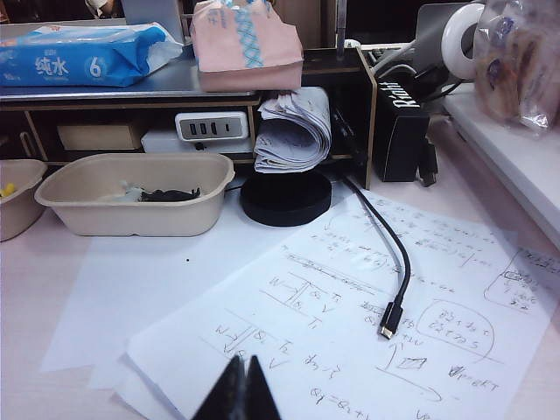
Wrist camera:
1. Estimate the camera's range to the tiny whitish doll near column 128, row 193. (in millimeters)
458 millimeters
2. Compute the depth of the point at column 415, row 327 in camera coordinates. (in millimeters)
289 millimeters
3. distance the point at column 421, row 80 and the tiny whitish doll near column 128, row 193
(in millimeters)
437 millimeters
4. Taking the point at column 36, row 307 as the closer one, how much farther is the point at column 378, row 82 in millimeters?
241 millimeters
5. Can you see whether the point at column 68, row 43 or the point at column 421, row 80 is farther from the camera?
the point at column 421, row 80
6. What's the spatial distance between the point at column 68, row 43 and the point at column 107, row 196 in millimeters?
168 millimeters
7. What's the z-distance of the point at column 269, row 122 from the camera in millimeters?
443 millimeters
